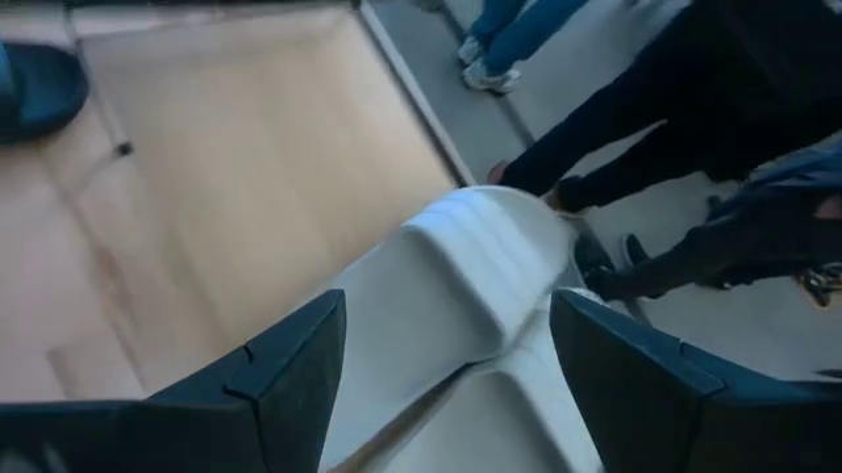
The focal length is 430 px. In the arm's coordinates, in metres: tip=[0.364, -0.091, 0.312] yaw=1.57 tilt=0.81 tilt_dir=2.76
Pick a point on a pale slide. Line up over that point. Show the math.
Pale slide: at (459, 302)
Where the gripper would land: (330, 364)
Offset right in the picture ≈ 0.072 m
Offset up in the picture ≈ 0.037 m
Picture right, in the arm's axes = (cos(yaw), sin(yaw)) = (cos(1.57), sin(1.57)) = (0.001, 1.000)
Picture up, in the arm's axes = (-sin(yaw), cos(yaw)) = (-1.000, 0.001)
Move = offset right × picture right + offset up × picture up = 0.072 × (0.001, 1.000) + 0.037 × (-1.000, 0.001) = (-0.037, 0.072) m
Target = tip + move = (0.364, -0.091) + (-0.037, 0.072) = (0.327, -0.019) m
Length of the move = √((-0.037)² + 0.072²) = 0.081 m
Lined up before the move (within 0.02 m)? 0.081 ≥ 0.02, so no
